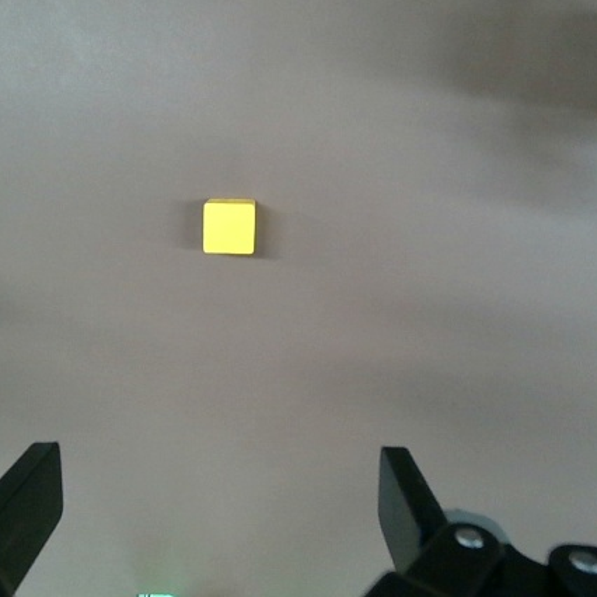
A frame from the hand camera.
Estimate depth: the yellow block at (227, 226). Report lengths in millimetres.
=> ~529 mm
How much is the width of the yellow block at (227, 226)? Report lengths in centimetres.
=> ~5.2 cm
